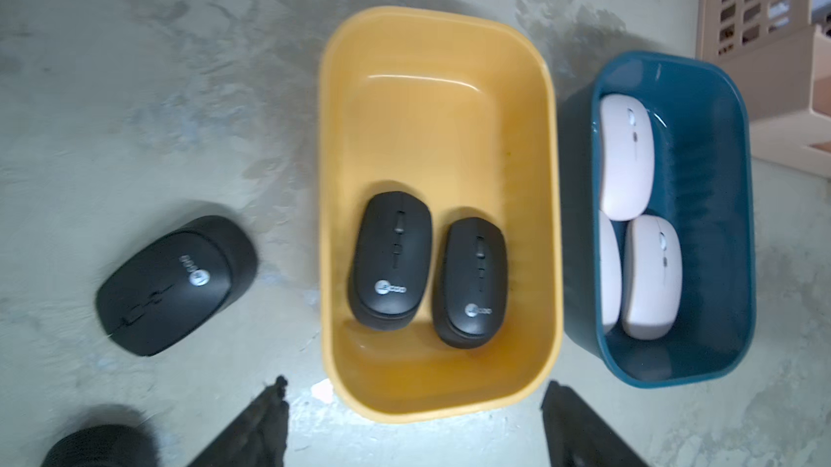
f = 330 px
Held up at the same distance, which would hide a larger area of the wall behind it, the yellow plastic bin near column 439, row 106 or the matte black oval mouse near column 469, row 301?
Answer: the yellow plastic bin
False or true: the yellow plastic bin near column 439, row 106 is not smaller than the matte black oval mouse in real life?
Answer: true
